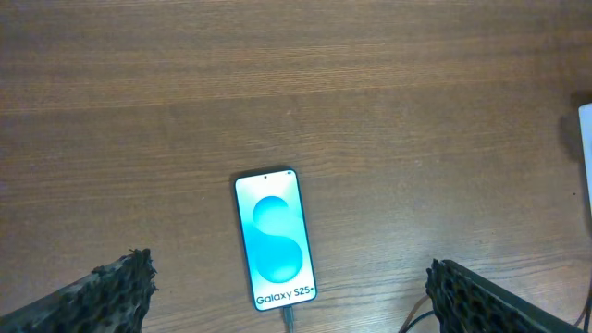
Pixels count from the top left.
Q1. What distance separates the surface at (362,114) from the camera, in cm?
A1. 38.8 cm.

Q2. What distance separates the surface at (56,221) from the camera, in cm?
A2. 32.5 cm.

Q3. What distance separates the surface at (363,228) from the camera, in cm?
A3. 37.9 cm.

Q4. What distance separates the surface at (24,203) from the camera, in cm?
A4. 32.2 cm.

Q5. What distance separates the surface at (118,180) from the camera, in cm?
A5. 33.8 cm.

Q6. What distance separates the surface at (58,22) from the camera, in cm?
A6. 33.7 cm.

